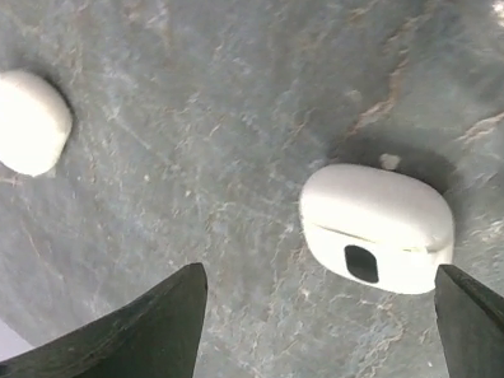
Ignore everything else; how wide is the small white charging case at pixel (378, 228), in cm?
About 5.2cm.
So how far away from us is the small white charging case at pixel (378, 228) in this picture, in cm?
About 15.5cm.
